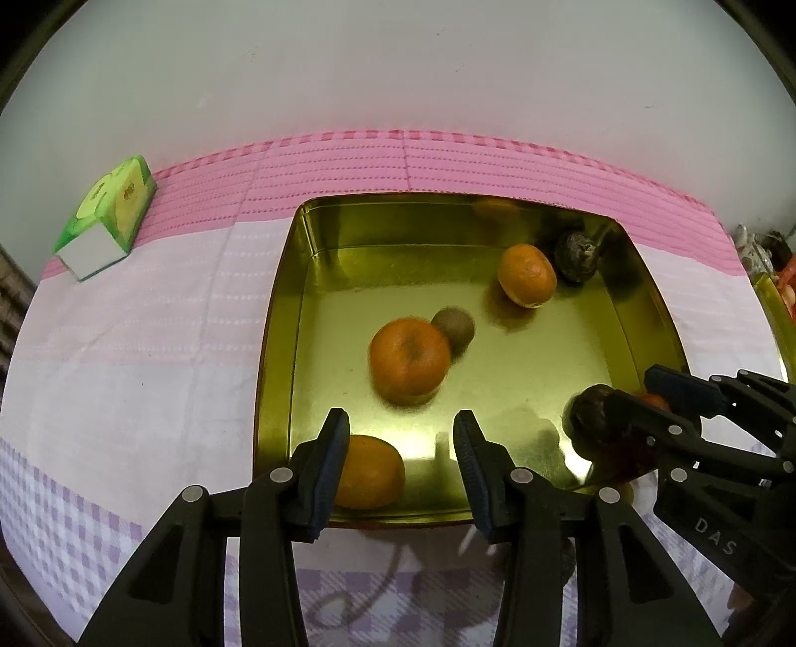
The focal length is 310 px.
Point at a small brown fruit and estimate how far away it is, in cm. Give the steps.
Position in the image: (454, 328)
Endpoints: (444, 307), (467, 346)
Span in pixels = √((467 − 444)² + (346 − 307)²) = 45 px
Actual span ≈ 2.5 cm
Depth = focal length × actual span ÷ span in pixels = 310 × 2.5 ÷ 45 = 17.2 cm
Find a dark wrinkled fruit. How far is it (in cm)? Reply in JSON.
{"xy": [593, 415], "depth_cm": 14.4}
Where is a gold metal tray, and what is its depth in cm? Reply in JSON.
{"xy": [278, 349], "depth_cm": 14.4}
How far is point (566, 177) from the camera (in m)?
0.283
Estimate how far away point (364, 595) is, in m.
0.115
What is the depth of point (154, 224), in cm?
23.9
